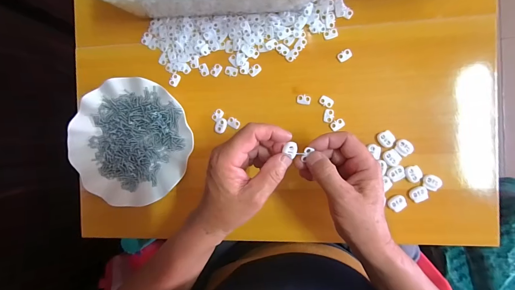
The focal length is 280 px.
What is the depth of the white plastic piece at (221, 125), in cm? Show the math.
Edges: (220, 118), (220, 133)
Actual span ≈ 2.3 cm
Span in pixels = 133 − 118 = 15 px
Depth = focal length × actual span / span in pixels = 280 × 2.3 / 15 = 42.9 cm
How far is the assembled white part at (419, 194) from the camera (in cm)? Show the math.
Edges: (408, 194), (428, 194)
Actual span ≈ 2.7 cm
Span in pixels = 428 − 408 = 20 px
Depth = focal length × actual span / span in pixels = 280 × 2.7 / 20 = 37.8 cm
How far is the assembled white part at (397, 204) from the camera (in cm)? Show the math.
Edges: (390, 208), (404, 197)
Actual span ≈ 2.5 cm
Span in pixels = √((404 − 390)² + (208 − 197)²) = 18 px
Depth = focal length × actual span / span in pixels = 280 × 2.5 / 18 = 38.9 cm
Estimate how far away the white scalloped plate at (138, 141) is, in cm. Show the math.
Edges: (130, 77), (130, 207)
Actual span ≈ 19.3 cm
Span in pixels = 207 − 77 = 130 px
Depth = focal length × actual span / span in pixels = 280 × 19.3 / 130 = 41.6 cm
